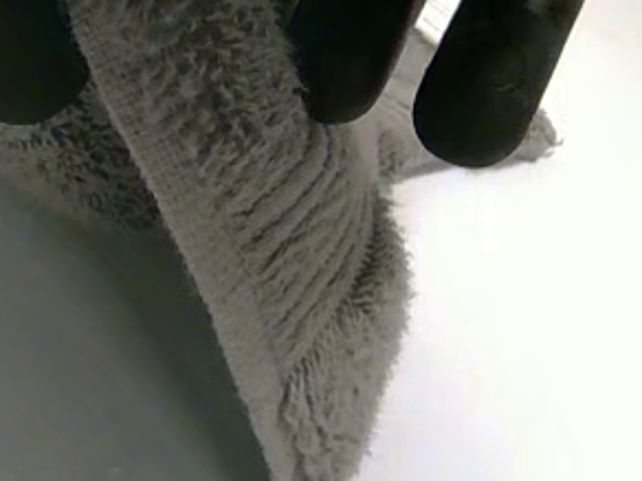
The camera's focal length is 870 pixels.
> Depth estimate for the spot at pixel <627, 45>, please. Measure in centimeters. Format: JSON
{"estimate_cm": 53.0}
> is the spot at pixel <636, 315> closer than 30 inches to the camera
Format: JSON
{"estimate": true}
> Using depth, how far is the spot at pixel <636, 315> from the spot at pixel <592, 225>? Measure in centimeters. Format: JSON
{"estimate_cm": 4.2}
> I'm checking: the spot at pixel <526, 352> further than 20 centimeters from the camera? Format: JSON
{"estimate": true}
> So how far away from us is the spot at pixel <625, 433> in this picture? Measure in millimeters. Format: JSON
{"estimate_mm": 349}
